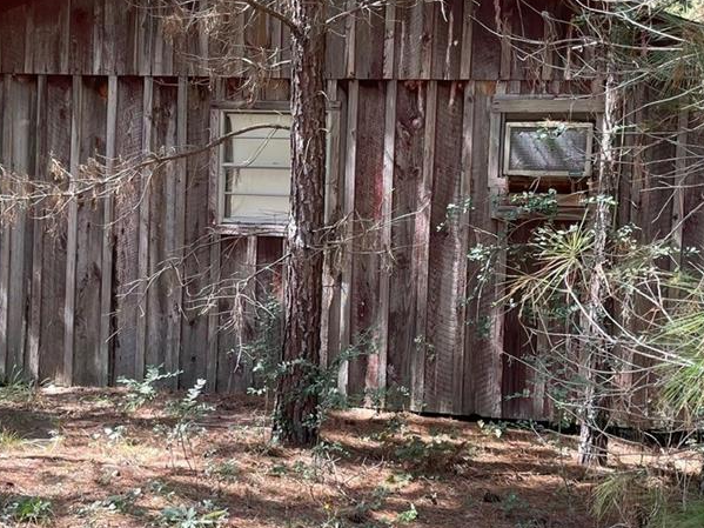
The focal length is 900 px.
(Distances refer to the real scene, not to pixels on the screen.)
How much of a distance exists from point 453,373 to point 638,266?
3.09 m

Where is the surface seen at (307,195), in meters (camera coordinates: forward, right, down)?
(5.25, -0.26, -0.40)

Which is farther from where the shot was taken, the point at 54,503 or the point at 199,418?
the point at 199,418

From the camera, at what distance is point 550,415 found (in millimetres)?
6564

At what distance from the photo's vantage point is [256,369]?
18.2ft

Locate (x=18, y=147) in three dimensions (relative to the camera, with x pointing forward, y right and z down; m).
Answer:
(7.31, -2.70, -0.94)

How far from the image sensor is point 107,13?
7078mm

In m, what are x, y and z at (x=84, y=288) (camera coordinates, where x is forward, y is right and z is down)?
(7.28, -2.15, 0.20)

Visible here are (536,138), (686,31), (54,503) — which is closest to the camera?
(686,31)

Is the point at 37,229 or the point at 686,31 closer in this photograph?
the point at 686,31

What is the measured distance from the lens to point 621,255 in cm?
445

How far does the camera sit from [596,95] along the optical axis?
5.87 meters

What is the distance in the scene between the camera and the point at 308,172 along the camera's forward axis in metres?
5.22

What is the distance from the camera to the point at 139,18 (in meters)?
7.04

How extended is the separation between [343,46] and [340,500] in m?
3.44

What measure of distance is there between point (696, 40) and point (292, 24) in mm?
2290

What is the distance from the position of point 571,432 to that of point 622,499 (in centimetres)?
308

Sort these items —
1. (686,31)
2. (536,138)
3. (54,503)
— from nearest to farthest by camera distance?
(686,31) → (54,503) → (536,138)

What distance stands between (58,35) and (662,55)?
485 centimetres

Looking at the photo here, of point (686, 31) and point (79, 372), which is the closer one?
point (686, 31)

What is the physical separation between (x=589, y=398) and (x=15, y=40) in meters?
5.27

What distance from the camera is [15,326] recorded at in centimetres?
740

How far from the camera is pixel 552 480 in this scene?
5553 millimetres
